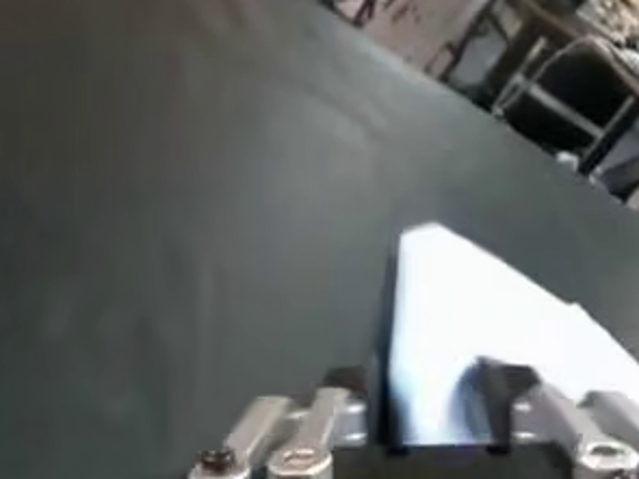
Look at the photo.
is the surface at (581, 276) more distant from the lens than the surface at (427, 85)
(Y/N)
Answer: N
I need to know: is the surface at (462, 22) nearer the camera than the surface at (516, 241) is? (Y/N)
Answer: N
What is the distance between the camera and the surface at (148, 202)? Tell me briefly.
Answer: I'd say 0.248 m.
